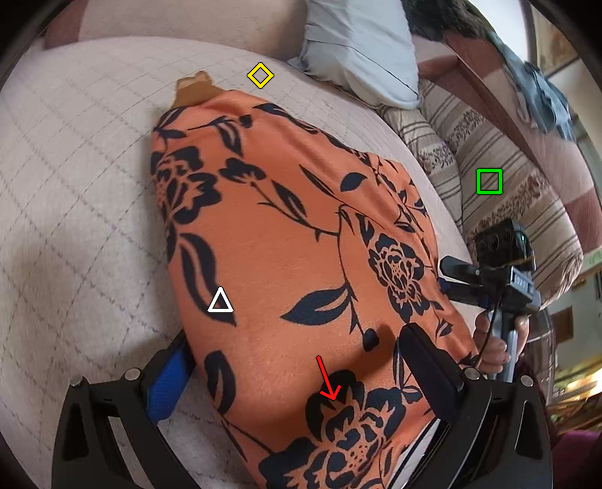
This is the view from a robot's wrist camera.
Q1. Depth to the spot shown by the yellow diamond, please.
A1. 0.265 m

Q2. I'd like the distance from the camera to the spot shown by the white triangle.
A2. 0.086 m

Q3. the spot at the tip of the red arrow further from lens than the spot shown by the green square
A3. no

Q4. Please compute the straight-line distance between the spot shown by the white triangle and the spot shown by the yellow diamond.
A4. 0.346 m

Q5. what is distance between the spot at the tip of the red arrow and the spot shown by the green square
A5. 0.611 m

